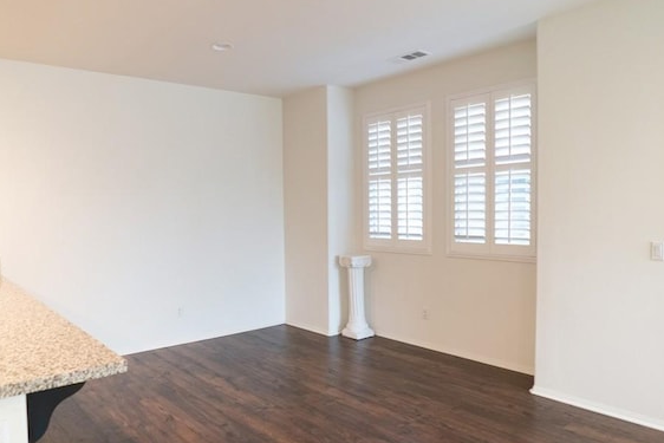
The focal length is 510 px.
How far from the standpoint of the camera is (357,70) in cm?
481

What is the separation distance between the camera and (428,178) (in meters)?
4.88

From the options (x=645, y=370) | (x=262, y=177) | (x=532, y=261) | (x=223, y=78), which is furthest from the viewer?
(x=262, y=177)

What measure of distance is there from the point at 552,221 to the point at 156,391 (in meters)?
3.20

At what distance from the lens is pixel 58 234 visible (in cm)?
446

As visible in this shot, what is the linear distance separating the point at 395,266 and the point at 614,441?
8.56 ft

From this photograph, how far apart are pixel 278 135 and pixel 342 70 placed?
148 centimetres

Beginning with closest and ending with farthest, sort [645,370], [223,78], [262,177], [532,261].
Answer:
[645,370]
[532,261]
[223,78]
[262,177]

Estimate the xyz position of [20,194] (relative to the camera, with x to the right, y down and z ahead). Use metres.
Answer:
(-2.65, -0.23, 4.26)

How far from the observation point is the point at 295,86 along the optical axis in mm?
5402

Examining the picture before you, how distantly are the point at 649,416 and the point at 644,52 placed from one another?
88.6 inches

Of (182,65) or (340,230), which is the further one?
(340,230)

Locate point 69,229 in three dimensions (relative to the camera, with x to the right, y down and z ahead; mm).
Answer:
(-2367, 75, 4514)

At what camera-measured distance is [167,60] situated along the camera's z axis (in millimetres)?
4343

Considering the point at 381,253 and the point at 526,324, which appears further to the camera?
the point at 381,253

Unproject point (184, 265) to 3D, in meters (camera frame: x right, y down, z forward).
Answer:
(-1.54, 0.46, 5.26)

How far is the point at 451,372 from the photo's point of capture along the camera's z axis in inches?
168

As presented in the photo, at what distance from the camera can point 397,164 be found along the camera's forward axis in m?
5.17

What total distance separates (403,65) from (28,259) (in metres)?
3.73

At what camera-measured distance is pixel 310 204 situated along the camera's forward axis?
5.70 meters

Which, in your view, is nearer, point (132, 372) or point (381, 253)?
point (132, 372)

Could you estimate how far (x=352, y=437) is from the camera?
308 centimetres

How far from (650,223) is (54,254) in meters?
4.60
